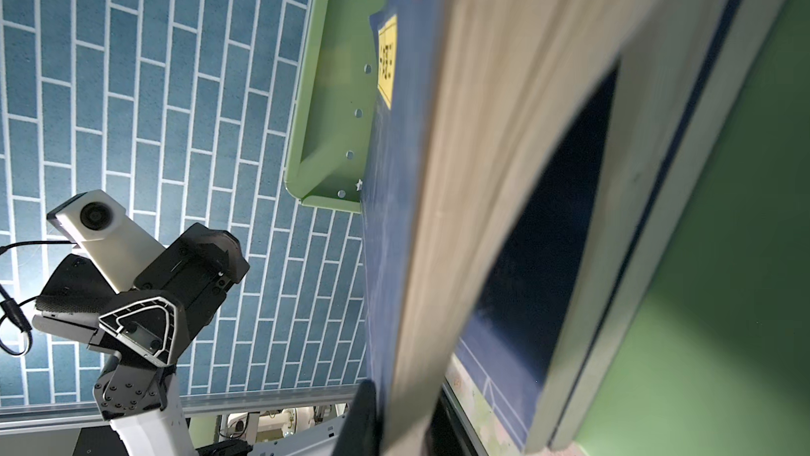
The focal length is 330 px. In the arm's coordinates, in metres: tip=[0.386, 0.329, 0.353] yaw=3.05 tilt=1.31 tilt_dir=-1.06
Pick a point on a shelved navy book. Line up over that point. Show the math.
Shelved navy book: pixel (578, 255)
Spot straight below the gripper: (503, 392)
Offset right in the picture ≈ 0.042 m
Offset up in the picture ≈ 0.031 m
Picture right, in the arm's axes = (cos(yaw), sin(yaw)) = (cos(3.05), sin(3.05)) = (-0.996, 0.091)
Picture up, in the arm's axes = (-sin(yaw), cos(yaw)) = (-0.091, -0.996)
Move = offset right · picture right + offset up · picture up = 0.042 · (-0.996, 0.091) + 0.031 · (-0.091, -0.996) = (-0.045, -0.027) m
Target = tip + move = (0.386, 0.329) + (-0.045, -0.027) = (0.341, 0.302) m
Length of the move = √((-0.045)² + (-0.027)²) = 0.052 m
Already lined up (within 0.02 m)? 0.052 ≥ 0.02, so no
